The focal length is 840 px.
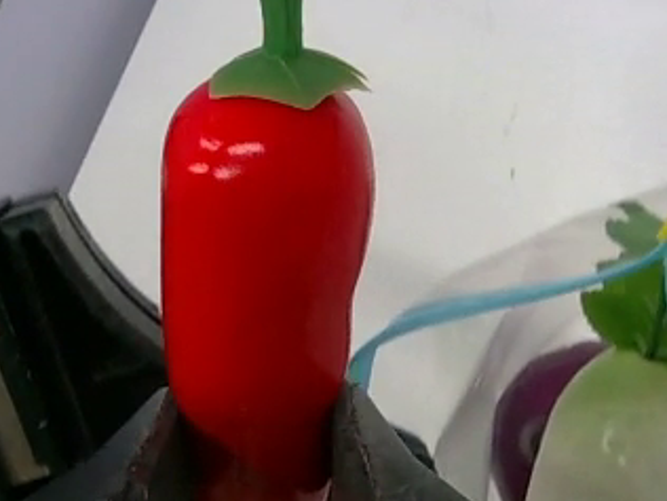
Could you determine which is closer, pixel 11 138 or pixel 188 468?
pixel 188 468

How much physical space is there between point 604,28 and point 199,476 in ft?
1.052

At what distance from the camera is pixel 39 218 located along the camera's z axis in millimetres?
160

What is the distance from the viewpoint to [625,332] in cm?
21.8

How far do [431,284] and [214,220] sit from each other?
30.4cm

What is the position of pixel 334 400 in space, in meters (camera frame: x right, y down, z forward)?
(0.000, 0.024, 0.133)

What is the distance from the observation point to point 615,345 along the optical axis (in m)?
0.226

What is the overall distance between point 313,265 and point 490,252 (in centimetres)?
28.6

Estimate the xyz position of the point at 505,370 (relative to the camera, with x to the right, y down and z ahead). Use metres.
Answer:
(0.075, 0.053, 0.368)

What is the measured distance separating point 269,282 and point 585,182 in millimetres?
283

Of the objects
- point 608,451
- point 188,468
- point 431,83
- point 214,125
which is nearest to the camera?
point 214,125

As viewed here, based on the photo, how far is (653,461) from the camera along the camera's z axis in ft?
0.694

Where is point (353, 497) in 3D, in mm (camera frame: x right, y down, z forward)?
(2, 29, 97)

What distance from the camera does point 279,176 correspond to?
108mm

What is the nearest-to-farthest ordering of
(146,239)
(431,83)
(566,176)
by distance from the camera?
1. (566,176)
2. (431,83)
3. (146,239)

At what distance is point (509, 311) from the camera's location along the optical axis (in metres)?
0.376

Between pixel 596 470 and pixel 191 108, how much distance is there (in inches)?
6.15

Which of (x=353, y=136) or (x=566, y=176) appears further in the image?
(x=566, y=176)

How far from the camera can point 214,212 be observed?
11.0cm

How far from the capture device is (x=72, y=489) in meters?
0.095

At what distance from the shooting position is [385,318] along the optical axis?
42.0 cm

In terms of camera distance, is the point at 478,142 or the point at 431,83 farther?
the point at 431,83

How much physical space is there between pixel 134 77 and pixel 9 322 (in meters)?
0.531
